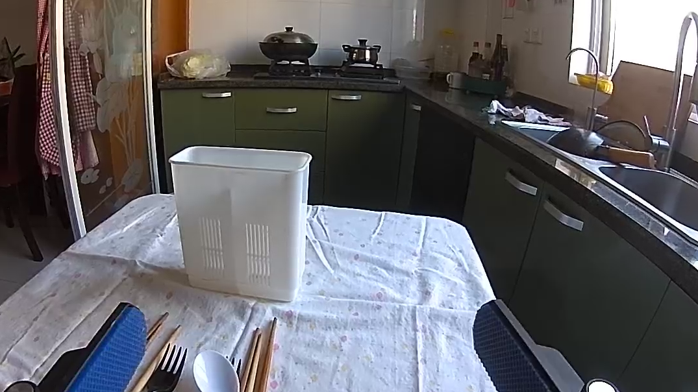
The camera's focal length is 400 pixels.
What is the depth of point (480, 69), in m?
1.837
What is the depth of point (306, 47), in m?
2.044
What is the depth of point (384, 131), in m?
2.021
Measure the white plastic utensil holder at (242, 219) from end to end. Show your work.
Real size ≈ 16.5 cm
Edges: (231, 293), (240, 148)
Size in pixels = √((240 − 231)² + (293 − 148)²) = 145 px
